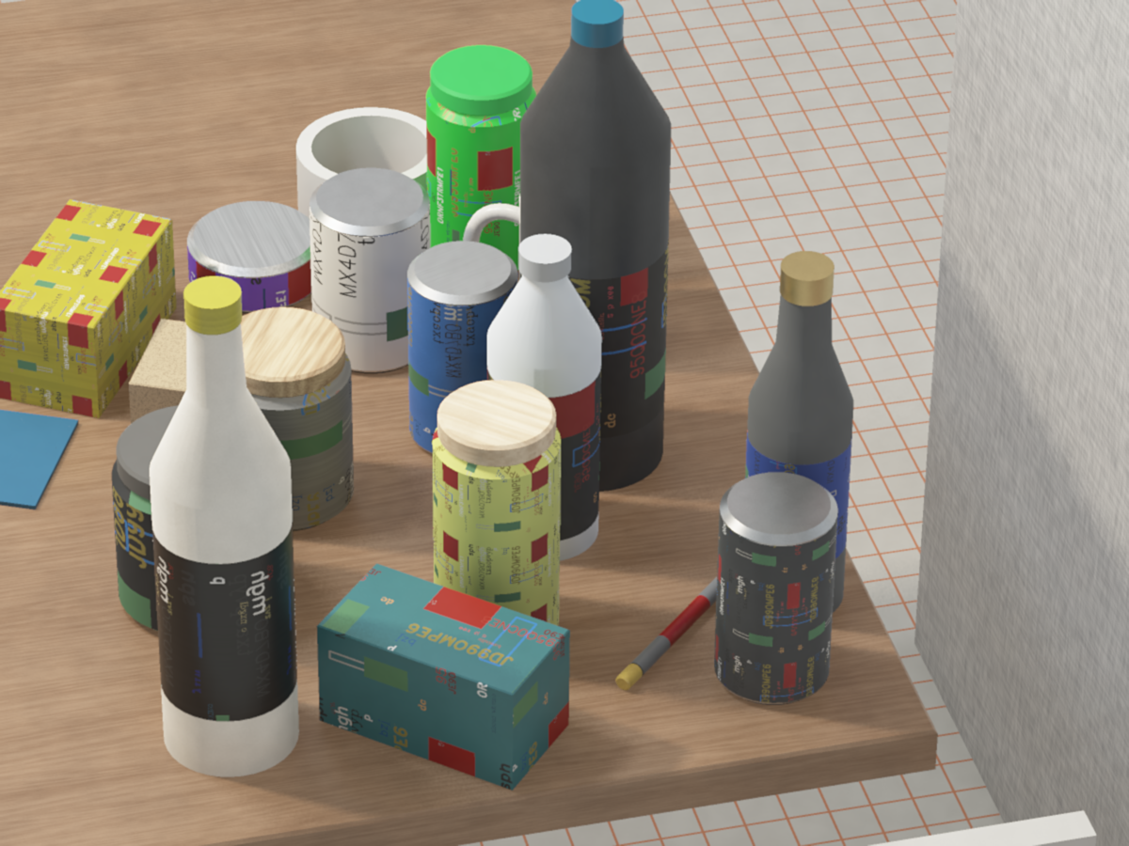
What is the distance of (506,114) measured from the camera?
295.7cm

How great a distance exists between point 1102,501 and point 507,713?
86.6 cm

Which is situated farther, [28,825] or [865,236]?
[865,236]

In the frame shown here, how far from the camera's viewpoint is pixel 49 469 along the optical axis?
2854mm

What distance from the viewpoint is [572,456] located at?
2749 mm

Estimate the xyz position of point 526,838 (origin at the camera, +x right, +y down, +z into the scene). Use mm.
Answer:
(-30, 323, 3675)

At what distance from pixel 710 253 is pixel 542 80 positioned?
1.125 m

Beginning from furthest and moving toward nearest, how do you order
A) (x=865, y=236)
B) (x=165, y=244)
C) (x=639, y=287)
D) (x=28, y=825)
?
(x=865, y=236), (x=165, y=244), (x=639, y=287), (x=28, y=825)

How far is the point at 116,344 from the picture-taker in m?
2.904

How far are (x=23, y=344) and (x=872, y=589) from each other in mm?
1214

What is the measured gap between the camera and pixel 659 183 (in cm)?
274.0

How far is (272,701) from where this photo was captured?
102.74 inches

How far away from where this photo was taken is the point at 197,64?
323.7cm

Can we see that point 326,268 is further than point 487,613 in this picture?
Yes

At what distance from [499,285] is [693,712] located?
30.0cm

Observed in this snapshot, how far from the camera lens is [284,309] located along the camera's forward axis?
9.183ft

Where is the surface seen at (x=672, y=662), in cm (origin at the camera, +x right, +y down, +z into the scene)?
(6.2, 13.8, 271.4)
